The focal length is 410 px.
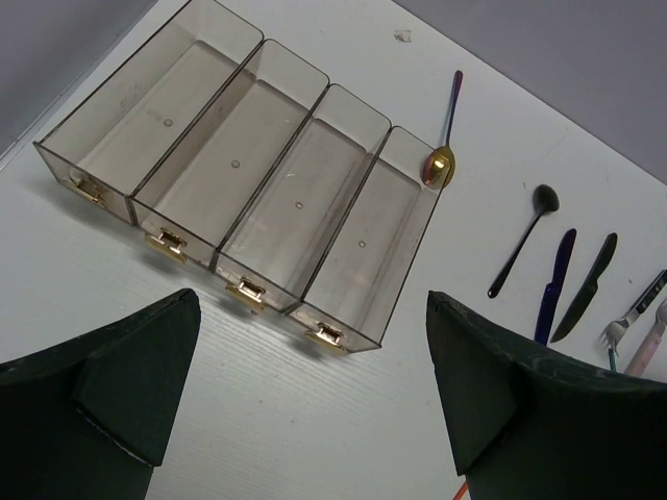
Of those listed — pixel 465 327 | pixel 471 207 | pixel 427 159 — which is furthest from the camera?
pixel 471 207

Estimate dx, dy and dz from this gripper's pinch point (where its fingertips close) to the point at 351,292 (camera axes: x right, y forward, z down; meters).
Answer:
(0.032, 0.274, 0.023)

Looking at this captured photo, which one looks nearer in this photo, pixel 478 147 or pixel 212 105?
pixel 212 105

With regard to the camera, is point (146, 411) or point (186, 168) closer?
point (146, 411)

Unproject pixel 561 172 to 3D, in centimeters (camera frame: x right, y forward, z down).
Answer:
(34.1, 58.8, -11.8)

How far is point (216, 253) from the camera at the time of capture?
12.91 inches

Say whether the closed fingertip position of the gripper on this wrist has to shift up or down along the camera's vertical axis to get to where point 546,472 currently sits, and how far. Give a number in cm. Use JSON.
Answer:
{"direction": "down", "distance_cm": 2.1}

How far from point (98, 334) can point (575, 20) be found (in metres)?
0.645

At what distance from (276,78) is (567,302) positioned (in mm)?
449

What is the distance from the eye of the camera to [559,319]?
503mm

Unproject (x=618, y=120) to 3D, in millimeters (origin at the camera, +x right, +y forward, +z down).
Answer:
(440, 607, -201)

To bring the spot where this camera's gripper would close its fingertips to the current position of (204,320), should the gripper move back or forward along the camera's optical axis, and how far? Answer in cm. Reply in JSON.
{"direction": "forward", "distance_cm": 21.9}

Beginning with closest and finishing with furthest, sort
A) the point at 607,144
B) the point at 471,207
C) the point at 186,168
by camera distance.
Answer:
the point at 186,168, the point at 471,207, the point at 607,144

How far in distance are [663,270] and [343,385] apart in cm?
53.2

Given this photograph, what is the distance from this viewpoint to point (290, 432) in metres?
0.363

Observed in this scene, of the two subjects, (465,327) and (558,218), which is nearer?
(465,327)

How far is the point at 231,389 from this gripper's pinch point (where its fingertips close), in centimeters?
24.5

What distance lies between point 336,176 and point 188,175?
15.8 cm

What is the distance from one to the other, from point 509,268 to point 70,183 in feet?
1.558

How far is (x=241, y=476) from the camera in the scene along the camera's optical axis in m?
0.340

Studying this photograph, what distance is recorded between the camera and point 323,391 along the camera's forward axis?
1.260 feet

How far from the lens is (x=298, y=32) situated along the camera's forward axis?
0.506 m

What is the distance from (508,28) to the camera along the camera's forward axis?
555 mm

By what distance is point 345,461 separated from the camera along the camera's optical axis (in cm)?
37.1

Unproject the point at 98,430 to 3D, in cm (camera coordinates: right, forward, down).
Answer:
(-4.8, 8.6, 3.7)

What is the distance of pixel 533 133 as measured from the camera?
0.593 metres

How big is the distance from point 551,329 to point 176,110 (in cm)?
49.8
